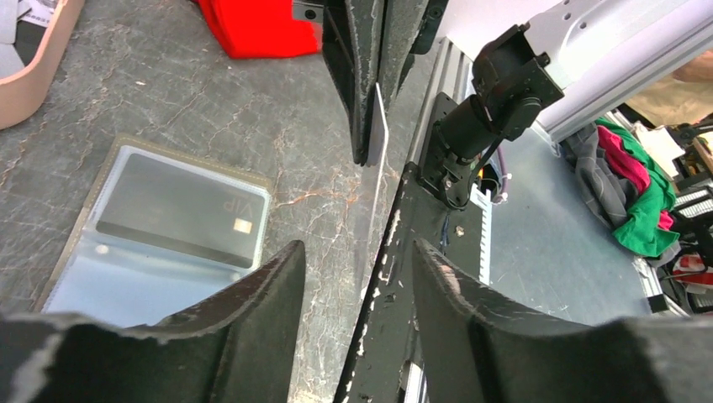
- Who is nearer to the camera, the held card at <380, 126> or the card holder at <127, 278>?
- the held card
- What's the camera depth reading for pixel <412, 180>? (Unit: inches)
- 15.5in
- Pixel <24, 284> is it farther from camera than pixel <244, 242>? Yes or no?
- no
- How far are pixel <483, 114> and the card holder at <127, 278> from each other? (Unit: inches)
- 14.3in
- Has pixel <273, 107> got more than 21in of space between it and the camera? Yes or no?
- no
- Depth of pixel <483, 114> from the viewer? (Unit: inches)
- 16.0in
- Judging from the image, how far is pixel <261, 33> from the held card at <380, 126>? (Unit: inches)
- 10.1in
